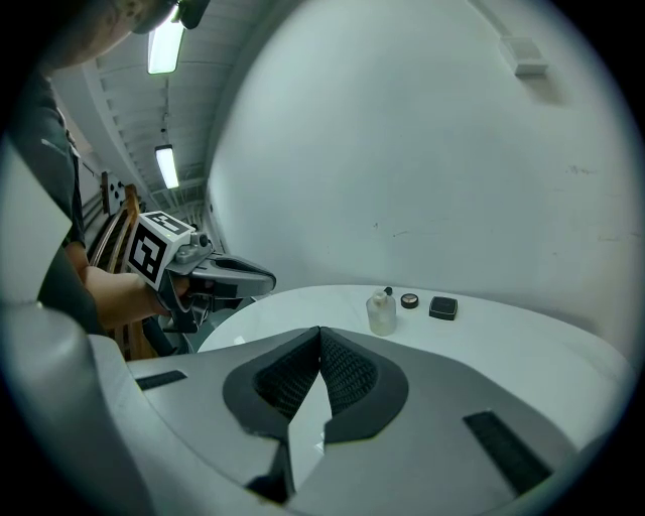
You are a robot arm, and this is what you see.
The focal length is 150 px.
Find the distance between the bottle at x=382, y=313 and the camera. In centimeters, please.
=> 31.0
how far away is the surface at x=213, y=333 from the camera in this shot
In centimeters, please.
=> 46.3
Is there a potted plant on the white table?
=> No, there isn't
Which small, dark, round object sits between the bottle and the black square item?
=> A small black disc-like object, possibly a lid
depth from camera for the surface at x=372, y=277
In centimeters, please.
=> 55.1
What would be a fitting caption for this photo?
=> A gripper faces a white table holding a few small items while a person holds another gripper at the left.
